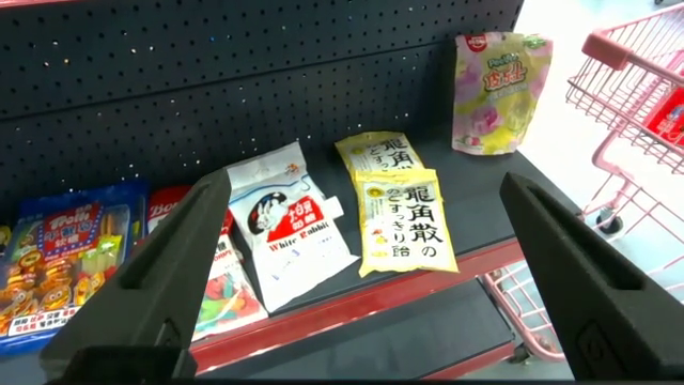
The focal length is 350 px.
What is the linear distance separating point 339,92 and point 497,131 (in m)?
0.284

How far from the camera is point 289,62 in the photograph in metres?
0.519

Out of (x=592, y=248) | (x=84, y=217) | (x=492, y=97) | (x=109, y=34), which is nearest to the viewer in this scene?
(x=592, y=248)

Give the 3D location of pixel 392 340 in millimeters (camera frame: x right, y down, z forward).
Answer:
(115, 322, 806)

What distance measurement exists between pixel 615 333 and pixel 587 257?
2.2cm

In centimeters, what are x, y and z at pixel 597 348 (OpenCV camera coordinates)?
(5.8, 3.4, 8.1)

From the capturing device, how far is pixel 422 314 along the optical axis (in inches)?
33.19

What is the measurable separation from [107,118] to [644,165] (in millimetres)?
1163

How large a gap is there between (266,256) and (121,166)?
0.929 feet

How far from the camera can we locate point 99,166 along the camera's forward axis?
0.528 m

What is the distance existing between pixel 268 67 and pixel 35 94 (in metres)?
0.291

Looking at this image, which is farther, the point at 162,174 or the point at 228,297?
the point at 162,174

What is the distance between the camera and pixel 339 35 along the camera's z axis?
1.690 feet

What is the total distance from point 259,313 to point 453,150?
44.3 centimetres

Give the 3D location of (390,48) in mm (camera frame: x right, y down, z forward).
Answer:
(76, -240, 558)

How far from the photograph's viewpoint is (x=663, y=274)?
3.356ft

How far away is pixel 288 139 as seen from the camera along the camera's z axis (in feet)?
2.006

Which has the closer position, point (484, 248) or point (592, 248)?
point (592, 248)

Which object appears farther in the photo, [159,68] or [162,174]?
[162,174]

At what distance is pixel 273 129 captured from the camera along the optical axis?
58.7 centimetres

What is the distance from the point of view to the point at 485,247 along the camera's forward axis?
0.519m

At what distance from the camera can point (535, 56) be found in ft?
1.891

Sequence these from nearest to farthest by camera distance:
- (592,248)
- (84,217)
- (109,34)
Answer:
(592,248), (109,34), (84,217)
